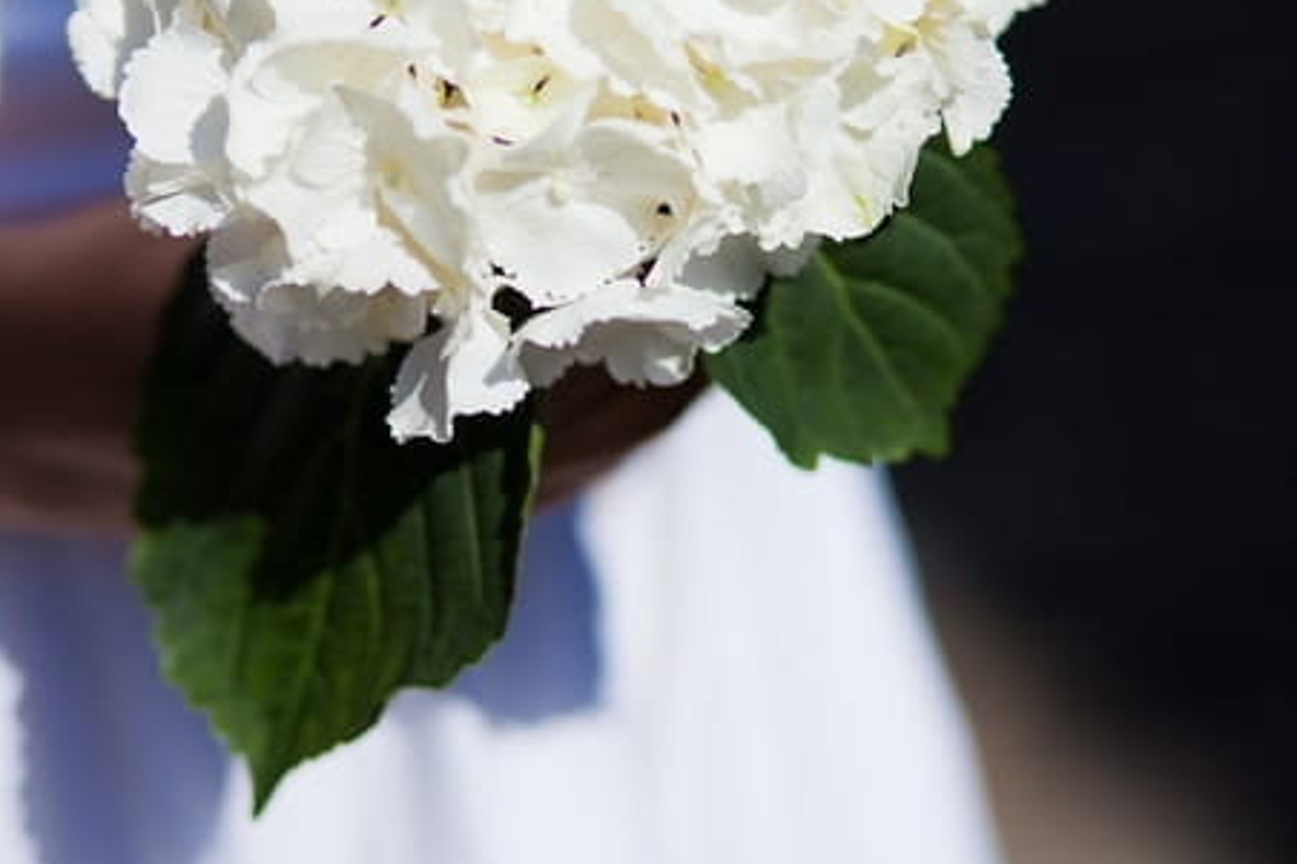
Relative to the camera, the white hydrangea bouquet seen at (566,27) sits at a depth of 29 inches.
The surface at (862,96) appears at a camera distance of 30 inches.
Measured from the camera, the green leaf seen at (311,541) is 33 inches away.
Taking the surface at (460,121) as the reference, the surface at (824,512) is farther away by 15 inches.
From where the picture was taken, the surface at (291,15) is about 29 inches away.
A string stretched from the green leaf seen at (311,541) to the white hydrangea bouquet seen at (566,27) would measure 6 inches.
